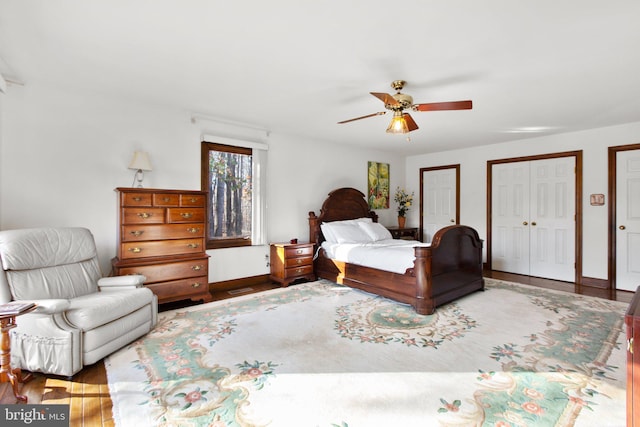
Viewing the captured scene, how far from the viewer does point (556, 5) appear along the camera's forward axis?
186 cm

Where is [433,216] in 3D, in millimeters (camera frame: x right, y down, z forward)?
(2471, 65, 6719)

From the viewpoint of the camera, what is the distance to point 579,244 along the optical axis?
4.82 m

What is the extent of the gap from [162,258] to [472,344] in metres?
3.25

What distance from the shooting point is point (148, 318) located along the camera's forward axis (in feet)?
9.32

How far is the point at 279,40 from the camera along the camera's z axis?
2.27 m

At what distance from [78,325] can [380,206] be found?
5.43 m

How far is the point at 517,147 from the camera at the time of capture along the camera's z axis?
17.9 feet

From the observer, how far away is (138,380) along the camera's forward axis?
6.93 feet

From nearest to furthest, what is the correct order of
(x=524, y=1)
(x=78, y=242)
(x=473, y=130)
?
1. (x=524, y=1)
2. (x=78, y=242)
3. (x=473, y=130)

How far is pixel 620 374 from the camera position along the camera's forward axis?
2.17m

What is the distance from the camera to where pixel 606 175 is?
4582mm

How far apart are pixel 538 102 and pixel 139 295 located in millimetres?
4631

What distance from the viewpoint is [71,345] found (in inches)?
83.8

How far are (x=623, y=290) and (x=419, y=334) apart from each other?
380 centimetres

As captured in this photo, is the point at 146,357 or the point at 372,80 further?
the point at 372,80

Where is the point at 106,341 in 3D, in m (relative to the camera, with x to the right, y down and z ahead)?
(-1.64, 0.98, 2.37)

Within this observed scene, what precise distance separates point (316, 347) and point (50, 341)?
1.92 meters

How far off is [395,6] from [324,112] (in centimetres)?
212

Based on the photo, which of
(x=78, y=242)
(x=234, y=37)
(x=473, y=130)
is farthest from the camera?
(x=473, y=130)

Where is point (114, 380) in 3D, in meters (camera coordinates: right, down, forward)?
(-1.41, 1.15, 2.12)

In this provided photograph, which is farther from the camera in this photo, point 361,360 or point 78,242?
point 78,242
